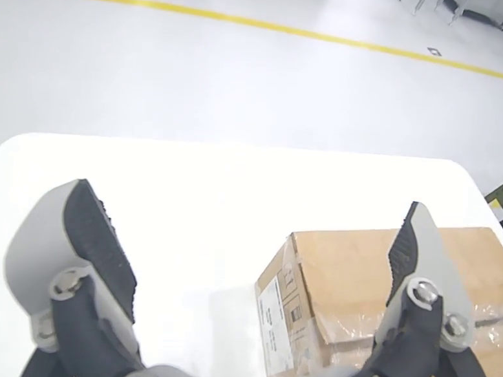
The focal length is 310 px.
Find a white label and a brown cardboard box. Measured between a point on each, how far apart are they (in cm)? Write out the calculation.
White label: pixel (270, 308), depth ≈ 39.5 cm
Brown cardboard box: pixel (325, 290), depth ≈ 30.2 cm
Difference in the image plane ≈ 7.3 cm
Depth difference = 39.5 - 30.2 = 9.3 cm
Total distance = sqrt(difference in the image plane^2 + depth difference^2) = sqrt(7.3^2 + 9.3^2) = 11.8 cm
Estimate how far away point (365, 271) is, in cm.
32.6
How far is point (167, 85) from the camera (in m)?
1.579
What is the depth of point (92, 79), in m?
1.459
